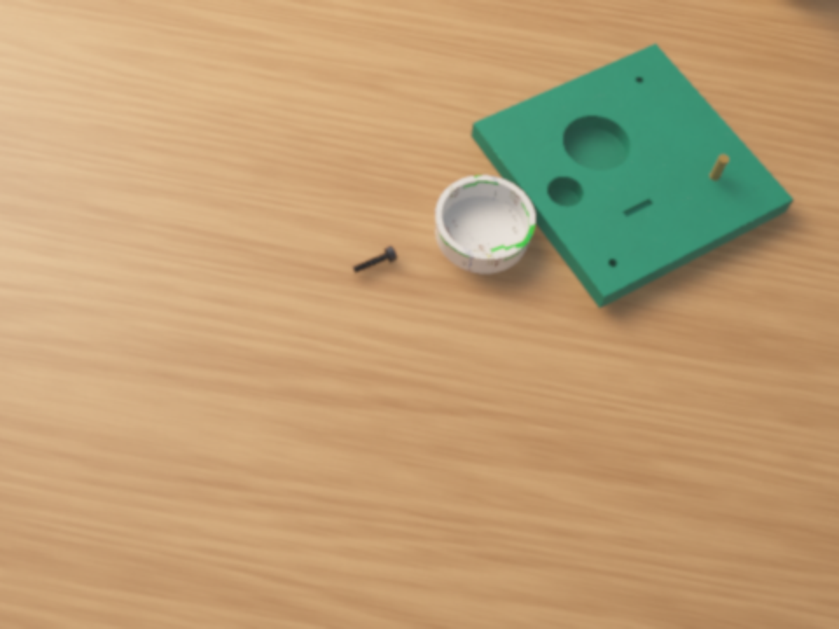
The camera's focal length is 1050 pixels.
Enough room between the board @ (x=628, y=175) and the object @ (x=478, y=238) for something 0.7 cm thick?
No

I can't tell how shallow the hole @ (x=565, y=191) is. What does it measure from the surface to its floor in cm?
Approx. 1.4 cm

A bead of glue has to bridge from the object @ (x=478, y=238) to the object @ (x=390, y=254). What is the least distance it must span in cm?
Approx. 3.4 cm

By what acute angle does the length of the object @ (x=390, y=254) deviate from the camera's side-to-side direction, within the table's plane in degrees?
Approx. 29°

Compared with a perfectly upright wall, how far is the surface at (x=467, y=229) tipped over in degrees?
Approx. 90°

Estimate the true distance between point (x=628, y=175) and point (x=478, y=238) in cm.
Approx. 12.7 cm

